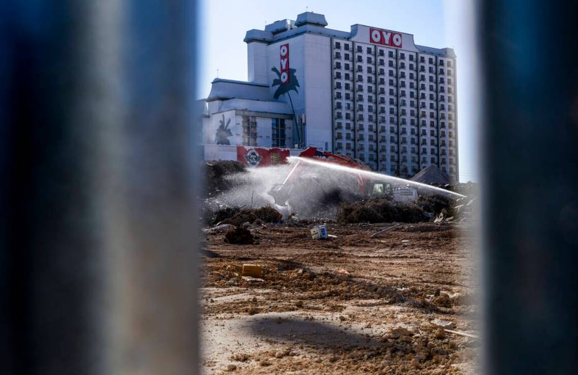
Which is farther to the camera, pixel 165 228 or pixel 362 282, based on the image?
pixel 362 282

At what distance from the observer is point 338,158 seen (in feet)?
148

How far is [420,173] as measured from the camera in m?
74.4

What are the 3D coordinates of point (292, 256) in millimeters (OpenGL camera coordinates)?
(99, -2020, -19925)

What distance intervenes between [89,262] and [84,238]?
0.04 m

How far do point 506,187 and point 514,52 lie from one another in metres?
0.21

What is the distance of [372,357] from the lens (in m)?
6.46

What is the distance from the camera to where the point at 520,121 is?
1038 mm

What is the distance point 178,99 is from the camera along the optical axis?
1.02m

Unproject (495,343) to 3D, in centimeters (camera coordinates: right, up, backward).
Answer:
(33, -25, -108)

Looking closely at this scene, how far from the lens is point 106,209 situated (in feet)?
3.28

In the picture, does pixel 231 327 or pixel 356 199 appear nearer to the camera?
pixel 231 327

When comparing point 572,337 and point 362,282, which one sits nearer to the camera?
point 572,337

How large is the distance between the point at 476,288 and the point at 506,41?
407mm

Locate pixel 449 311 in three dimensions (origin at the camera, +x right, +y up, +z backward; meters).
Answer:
(2.25, -1.73, -9.54)

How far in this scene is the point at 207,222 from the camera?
38467 millimetres

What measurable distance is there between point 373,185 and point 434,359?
4262cm

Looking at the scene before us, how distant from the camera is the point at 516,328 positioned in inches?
41.3

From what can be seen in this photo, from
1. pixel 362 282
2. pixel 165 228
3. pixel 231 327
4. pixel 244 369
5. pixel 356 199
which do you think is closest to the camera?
pixel 165 228

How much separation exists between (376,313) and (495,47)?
8650 mm

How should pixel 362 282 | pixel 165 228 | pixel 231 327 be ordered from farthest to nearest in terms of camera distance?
1. pixel 362 282
2. pixel 231 327
3. pixel 165 228

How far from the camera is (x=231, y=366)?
6.18 meters

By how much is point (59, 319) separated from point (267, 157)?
240 feet
